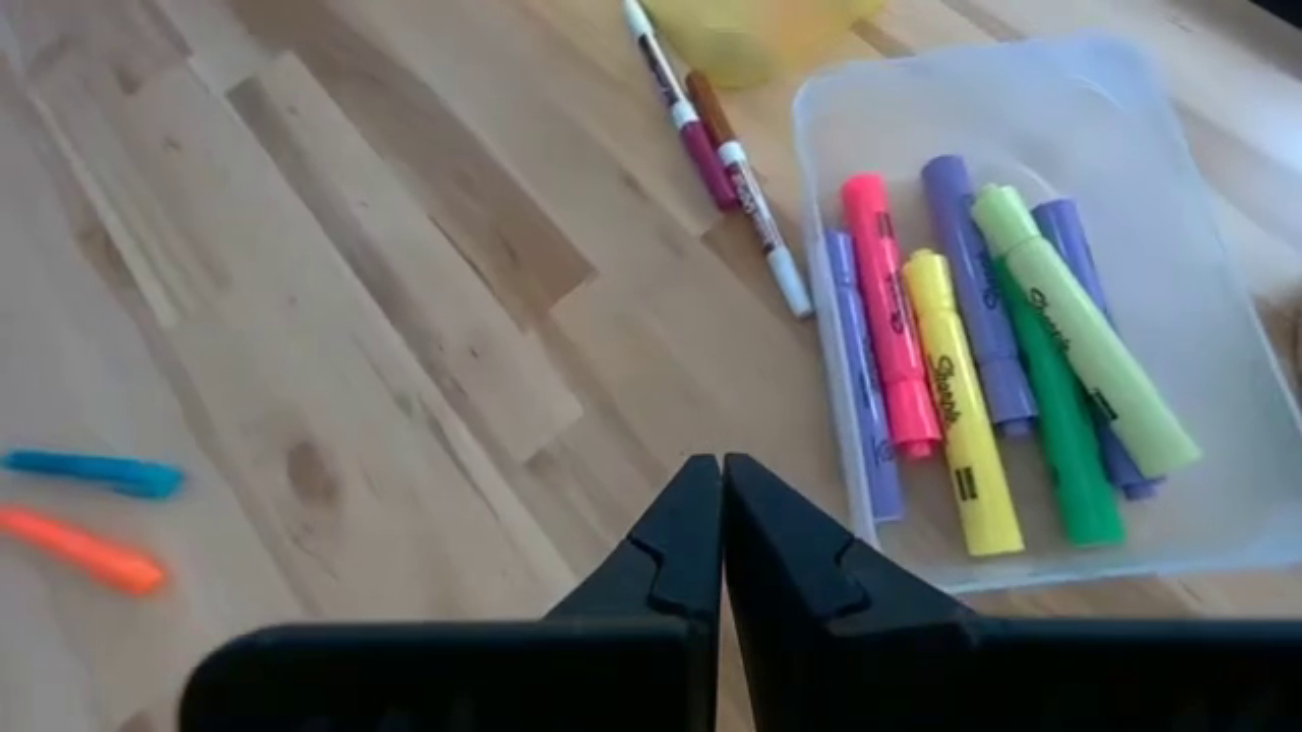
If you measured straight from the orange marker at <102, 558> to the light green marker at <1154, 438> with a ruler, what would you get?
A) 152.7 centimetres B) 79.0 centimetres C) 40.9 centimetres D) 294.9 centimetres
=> C
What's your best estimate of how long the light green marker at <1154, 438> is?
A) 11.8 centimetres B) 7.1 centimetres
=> A
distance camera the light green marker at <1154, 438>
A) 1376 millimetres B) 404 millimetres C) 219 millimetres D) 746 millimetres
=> C
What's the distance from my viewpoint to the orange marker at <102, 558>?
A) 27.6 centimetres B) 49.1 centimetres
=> A
